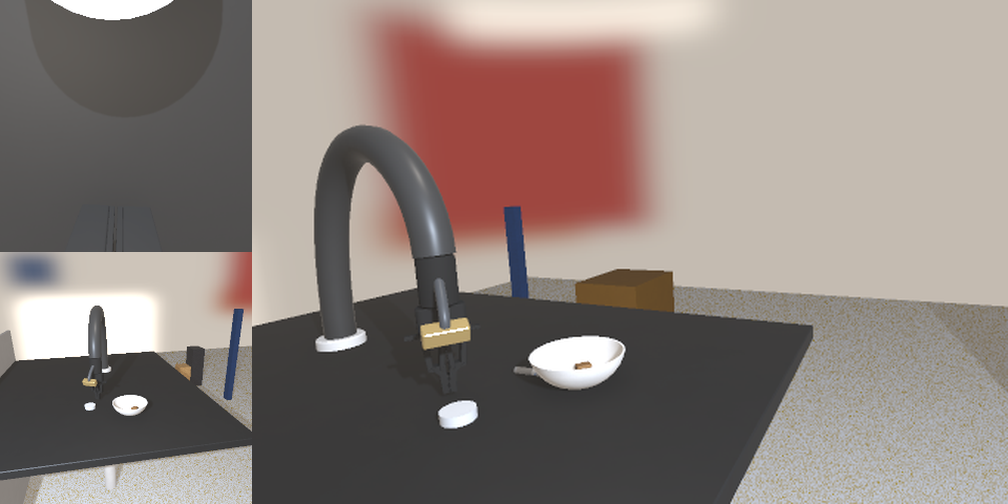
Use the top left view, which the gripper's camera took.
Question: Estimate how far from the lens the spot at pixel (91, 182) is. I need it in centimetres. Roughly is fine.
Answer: Roughly 11 cm.

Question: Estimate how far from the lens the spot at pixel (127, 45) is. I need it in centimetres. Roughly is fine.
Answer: Roughly 10 cm.

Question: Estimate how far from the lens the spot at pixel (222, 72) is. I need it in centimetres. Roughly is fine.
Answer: Roughly 10 cm.

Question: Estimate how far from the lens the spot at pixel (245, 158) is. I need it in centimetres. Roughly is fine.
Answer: Roughly 11 cm.

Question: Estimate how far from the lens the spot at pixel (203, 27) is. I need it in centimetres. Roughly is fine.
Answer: Roughly 10 cm.

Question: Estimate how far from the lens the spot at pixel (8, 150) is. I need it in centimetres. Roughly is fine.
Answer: Roughly 11 cm.

